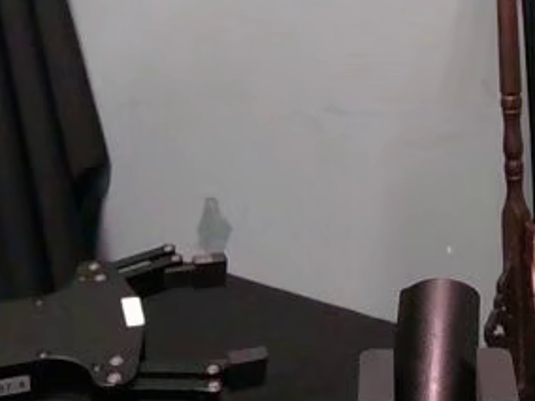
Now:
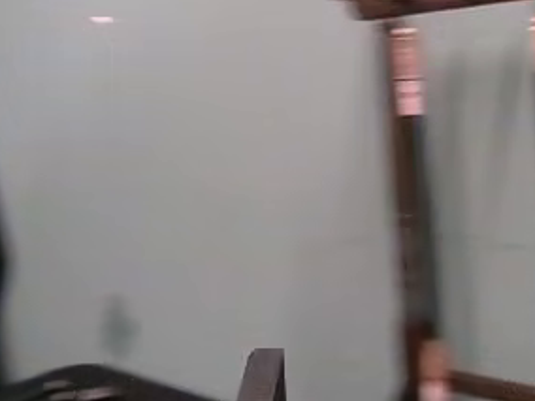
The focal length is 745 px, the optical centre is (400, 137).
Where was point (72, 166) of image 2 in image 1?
[169, 69]
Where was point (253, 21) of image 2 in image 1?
out of view
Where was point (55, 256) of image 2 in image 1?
[152, 159]
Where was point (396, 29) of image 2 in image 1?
out of view
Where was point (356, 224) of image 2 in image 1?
[457, 119]
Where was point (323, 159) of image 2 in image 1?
[423, 52]
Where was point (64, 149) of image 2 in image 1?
[162, 52]
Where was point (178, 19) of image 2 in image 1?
out of view
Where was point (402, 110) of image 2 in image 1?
out of view
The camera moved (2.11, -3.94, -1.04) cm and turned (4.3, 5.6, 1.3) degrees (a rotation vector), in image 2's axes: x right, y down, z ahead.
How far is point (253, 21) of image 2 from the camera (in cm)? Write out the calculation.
Match in image 1: out of view, so can't triangulate
Depth by eye: about 60.5 cm
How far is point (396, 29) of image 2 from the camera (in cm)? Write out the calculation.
Match in image 1: out of view, so can't triangulate
Depth by eye: about 42.6 cm
